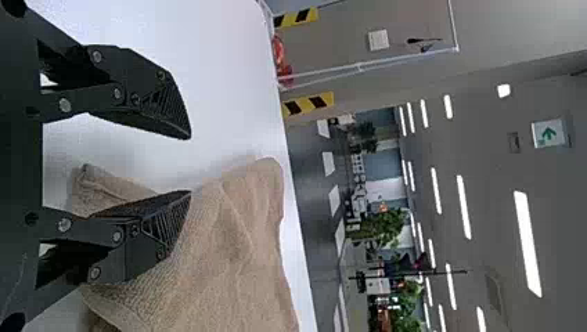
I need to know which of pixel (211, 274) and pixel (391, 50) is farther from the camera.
pixel (391, 50)
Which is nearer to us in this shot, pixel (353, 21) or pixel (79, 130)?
pixel (79, 130)
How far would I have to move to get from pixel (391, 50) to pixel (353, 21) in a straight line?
33 centimetres
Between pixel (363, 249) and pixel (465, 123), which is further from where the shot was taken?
pixel (363, 249)
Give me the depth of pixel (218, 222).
28 centimetres
